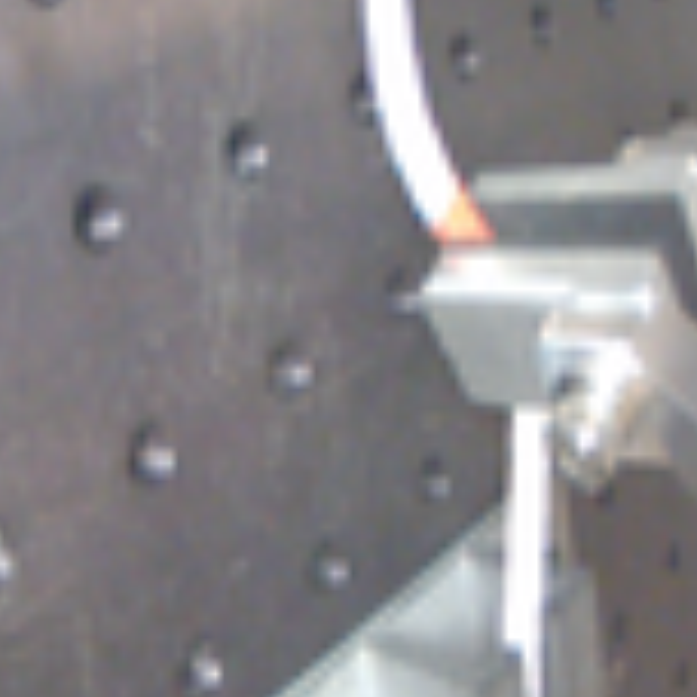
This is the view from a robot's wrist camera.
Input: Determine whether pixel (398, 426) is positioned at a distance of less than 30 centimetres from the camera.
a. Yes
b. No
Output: a
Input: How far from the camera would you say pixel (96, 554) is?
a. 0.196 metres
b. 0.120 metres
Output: b
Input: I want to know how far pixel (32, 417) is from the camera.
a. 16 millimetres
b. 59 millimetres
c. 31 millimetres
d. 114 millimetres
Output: d
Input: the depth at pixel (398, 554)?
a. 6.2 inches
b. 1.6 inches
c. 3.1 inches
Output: a
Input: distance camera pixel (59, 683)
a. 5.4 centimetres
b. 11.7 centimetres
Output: b
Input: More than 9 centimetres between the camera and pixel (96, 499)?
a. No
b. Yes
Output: b
